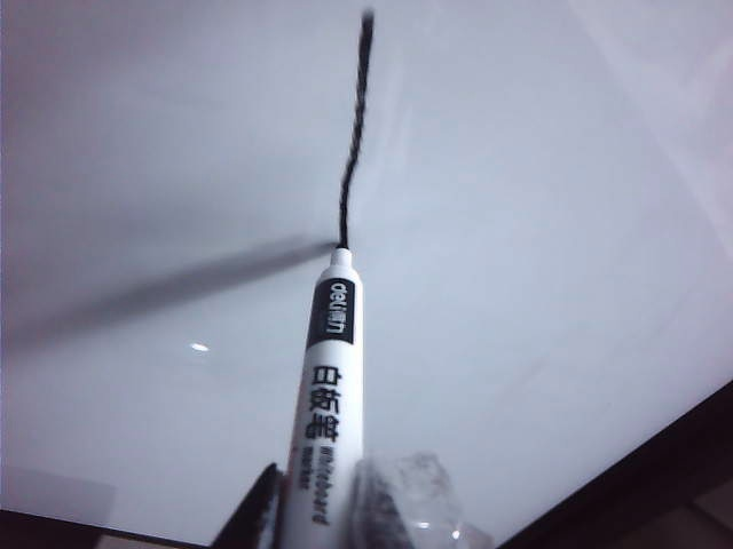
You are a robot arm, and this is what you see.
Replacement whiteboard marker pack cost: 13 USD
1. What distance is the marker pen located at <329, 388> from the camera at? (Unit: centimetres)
The camera sees the marker pen located at <329, 388> at a depth of 10.5 cm.
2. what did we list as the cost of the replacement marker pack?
13 USD
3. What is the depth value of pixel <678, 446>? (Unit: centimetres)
In camera coordinates, pixel <678, 446> has a depth of 25.3 cm.
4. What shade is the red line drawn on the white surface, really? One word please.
Black
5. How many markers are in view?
There is one marker.
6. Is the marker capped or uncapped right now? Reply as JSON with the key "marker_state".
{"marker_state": "uncapped"}
